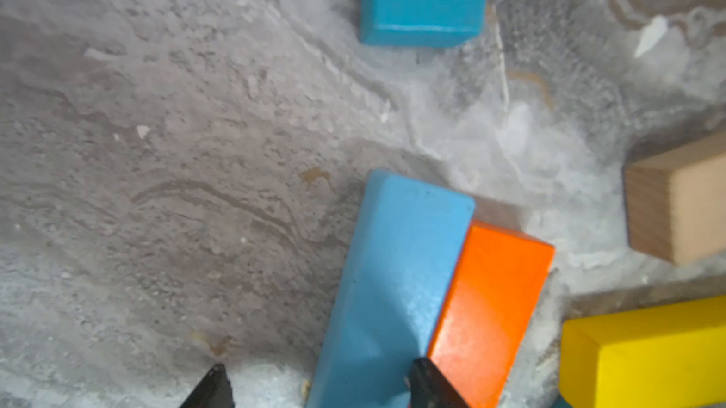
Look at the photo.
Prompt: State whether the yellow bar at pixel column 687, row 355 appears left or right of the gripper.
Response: right

